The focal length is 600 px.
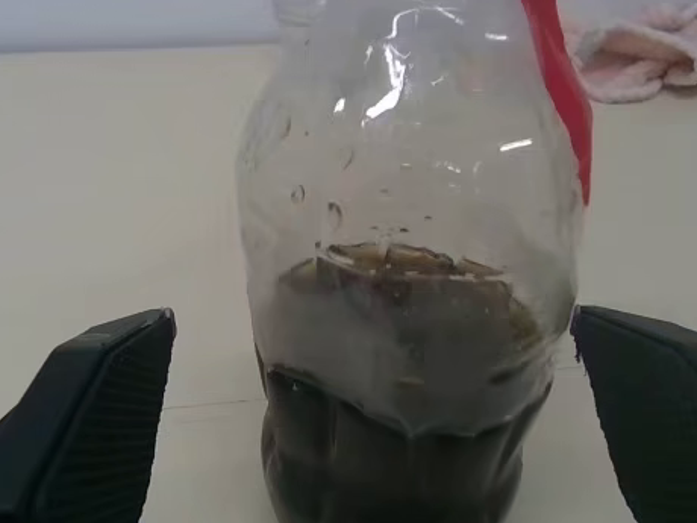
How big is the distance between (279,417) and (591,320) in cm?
7.0

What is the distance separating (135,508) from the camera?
79 mm

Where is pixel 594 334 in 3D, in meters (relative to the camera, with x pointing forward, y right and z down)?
(0.098, 0.040, 0.012)

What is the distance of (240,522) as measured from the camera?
0.508 ft

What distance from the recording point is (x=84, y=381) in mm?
69

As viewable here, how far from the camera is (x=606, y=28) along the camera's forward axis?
0.41 metres

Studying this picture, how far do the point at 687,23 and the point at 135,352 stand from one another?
1.647 feet

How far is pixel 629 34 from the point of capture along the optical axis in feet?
1.34

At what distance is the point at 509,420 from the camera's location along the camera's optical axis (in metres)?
0.12

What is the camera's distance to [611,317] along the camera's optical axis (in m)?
0.10

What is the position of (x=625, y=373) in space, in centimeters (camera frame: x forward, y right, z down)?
(8.7, 4.0, 1.6)

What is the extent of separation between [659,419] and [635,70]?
0.41 metres

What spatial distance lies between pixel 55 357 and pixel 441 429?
0.234ft

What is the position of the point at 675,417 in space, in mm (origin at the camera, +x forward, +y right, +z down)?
(75, 41, 20)

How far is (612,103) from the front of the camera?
1.346 ft

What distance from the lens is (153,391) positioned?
0.296 ft

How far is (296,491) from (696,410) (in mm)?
92
